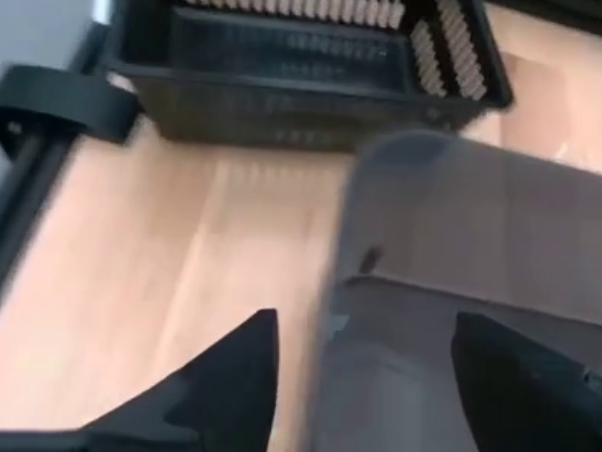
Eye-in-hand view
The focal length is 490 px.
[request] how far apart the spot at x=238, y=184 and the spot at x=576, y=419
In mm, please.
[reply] 176 mm
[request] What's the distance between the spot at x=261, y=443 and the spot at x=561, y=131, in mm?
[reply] 255 mm
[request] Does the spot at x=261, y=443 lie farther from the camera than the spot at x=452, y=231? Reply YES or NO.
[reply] NO
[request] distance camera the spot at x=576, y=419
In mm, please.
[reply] 59 mm
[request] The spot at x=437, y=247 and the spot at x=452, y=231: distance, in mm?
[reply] 10 mm
